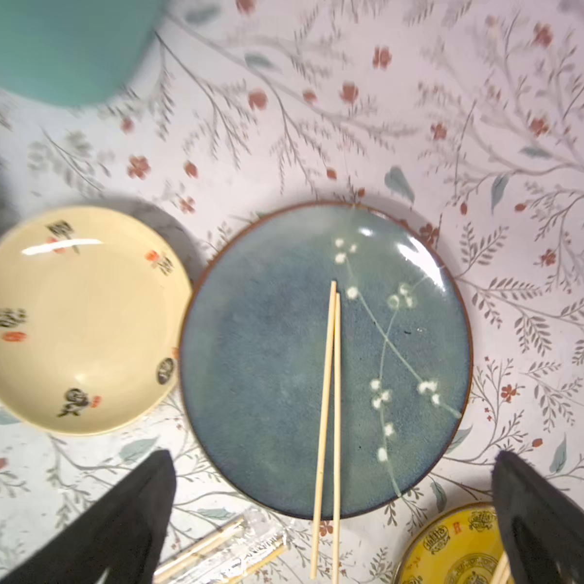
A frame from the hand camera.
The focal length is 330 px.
The cream plate seen at (83,290), left or right of the fingertips, and how much?

left by 0.192 meters

In the left-right direction, how far is the patterned plate seen at (252,349) from the fingers?

left by 0.065 meters

What is the projected distance from the fingertips to the patterned plate seen at (252,349) along the approach direction?

roughly 0.140 meters

How far ahead of the fingertips is the cream plate seen at (83,290), measured along the gripper's pointing direction?

roughly 0.155 meters

